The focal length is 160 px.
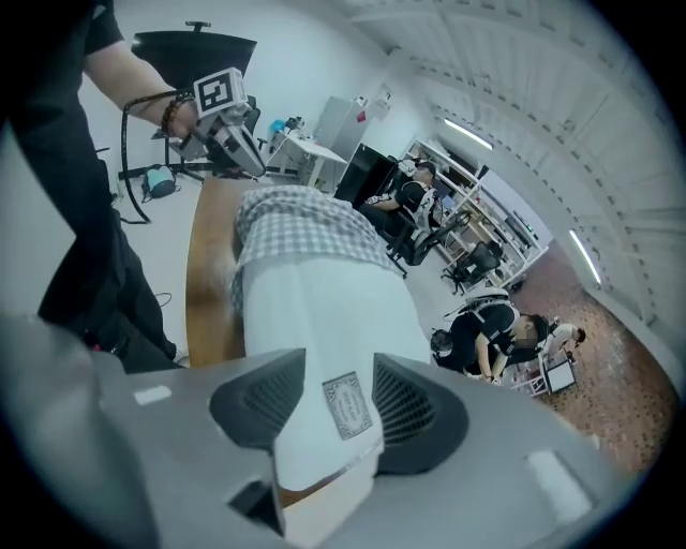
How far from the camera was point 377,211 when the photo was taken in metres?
1.59

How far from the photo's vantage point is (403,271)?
6.452 ft

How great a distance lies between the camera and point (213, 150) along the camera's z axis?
0.18 meters

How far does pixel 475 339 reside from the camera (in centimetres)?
102.8

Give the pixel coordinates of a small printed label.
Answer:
(347, 405)

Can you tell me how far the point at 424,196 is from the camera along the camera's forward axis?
1282mm

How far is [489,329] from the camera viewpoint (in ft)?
3.11

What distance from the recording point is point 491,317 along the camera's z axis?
98.8cm
